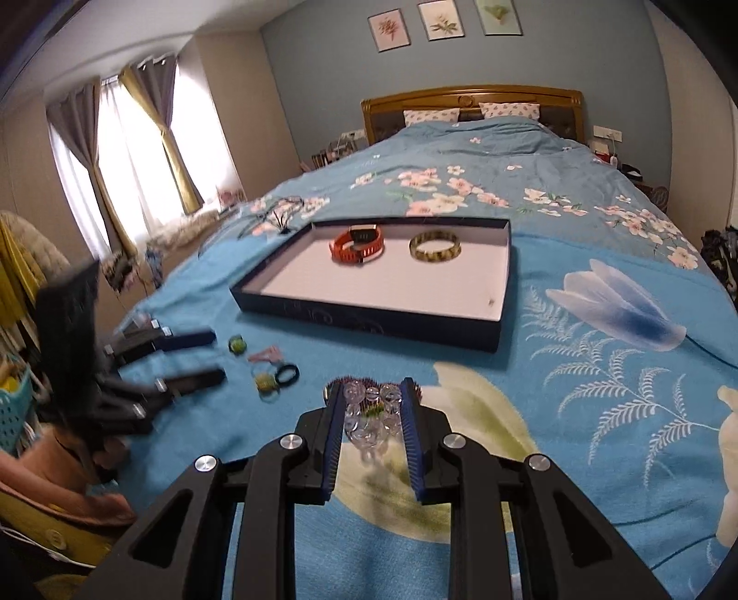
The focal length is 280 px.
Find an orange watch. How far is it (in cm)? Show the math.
Location: (365, 238)
Edge pixels: (332, 257), (381, 231)
Span in pixels = √((381 − 332)² + (257 − 231)²) = 55 px
Physical span ≈ 7.3 cm
Depth = focal length × physical span ÷ span in pixels = 280 × 7.3 ÷ 55 = 37.2 cm
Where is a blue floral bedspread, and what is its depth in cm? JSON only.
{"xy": [608, 374], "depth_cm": 15.2}
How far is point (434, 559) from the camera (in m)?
0.104
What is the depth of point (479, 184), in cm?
74.8
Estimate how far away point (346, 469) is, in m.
0.158
